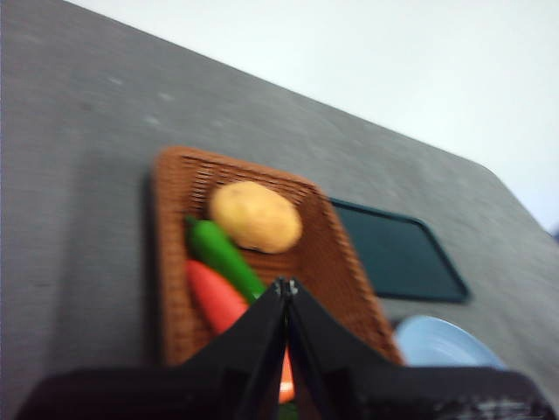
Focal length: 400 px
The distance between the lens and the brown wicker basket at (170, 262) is 27.8 cm.
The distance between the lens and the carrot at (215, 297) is 31.3 cm.
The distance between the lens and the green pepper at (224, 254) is 34.3 cm.
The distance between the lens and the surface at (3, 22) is 48.8 cm.
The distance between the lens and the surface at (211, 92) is 63.4 cm.
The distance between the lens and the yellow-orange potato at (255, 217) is 36.5 cm.
